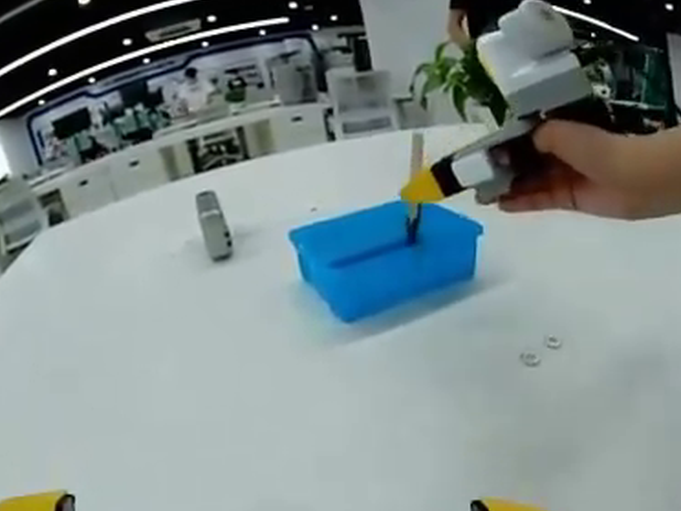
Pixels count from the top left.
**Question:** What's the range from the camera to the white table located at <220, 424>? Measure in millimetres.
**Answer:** 245 millimeters

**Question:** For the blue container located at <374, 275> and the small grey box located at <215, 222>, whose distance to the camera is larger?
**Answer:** the small grey box

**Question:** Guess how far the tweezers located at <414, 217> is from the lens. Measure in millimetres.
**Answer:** 340 millimeters

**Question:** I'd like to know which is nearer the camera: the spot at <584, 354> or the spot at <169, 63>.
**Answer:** the spot at <584, 354>

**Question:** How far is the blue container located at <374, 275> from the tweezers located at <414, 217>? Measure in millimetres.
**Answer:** 65 millimeters

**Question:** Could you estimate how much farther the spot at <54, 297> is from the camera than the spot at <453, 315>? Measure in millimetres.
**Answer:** 143 millimeters

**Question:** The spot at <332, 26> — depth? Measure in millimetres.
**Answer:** 5160 millimeters

